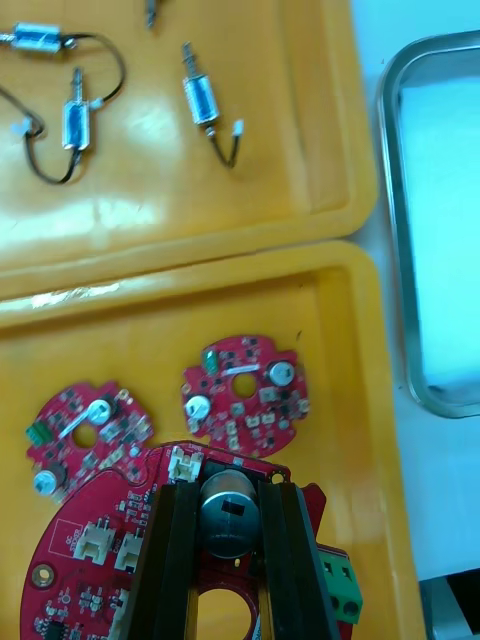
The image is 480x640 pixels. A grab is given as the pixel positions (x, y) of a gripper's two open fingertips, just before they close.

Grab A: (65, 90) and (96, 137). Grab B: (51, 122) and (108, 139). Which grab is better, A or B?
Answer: B

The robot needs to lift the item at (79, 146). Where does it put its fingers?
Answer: [[53, 112], [108, 115]]

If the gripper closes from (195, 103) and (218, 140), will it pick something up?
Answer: No

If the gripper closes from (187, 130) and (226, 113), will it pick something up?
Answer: Yes

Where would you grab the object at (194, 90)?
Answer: [[177, 118], [229, 104]]

